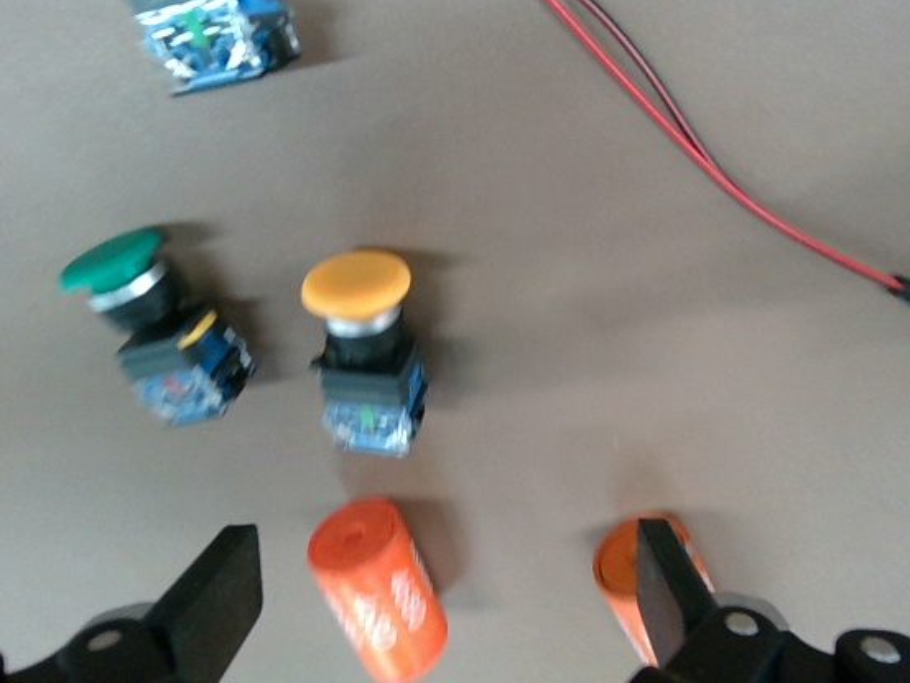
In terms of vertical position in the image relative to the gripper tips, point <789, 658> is further down.
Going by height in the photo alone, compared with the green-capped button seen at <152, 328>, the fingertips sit lower.
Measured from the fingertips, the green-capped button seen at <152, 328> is 16.2 centimeters away.
